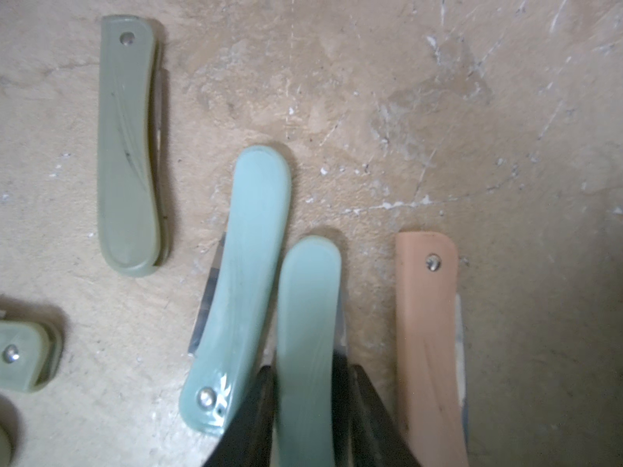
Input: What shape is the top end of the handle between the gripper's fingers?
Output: Rounded
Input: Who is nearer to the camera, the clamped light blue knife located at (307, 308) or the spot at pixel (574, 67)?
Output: The clamped light blue knife located at (307, 308).
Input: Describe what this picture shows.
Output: Several folding knives with coloured handles lie on a worn brownish surface, with dark gripper fingers at the bottom edge.
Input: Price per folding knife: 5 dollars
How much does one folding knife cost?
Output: 5 dollars
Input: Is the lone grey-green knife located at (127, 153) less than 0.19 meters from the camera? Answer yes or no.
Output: Yes.
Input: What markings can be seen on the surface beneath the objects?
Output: It has pale scratches, thin cracks and small white specks.
